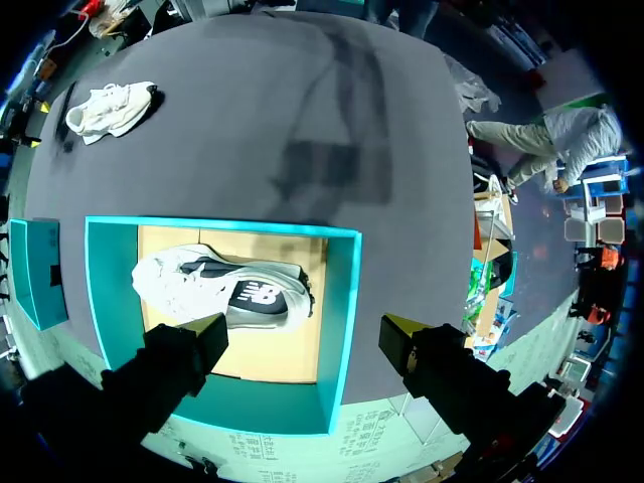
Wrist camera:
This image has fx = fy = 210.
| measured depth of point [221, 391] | 28.1 centimeters |
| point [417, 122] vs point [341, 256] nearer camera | Point [341, 256] |
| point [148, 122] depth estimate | 29.6 centimeters |
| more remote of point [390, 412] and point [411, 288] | Point [390, 412] |
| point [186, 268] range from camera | 25.2 centimeters |
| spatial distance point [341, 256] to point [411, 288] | 20.2 centimeters |
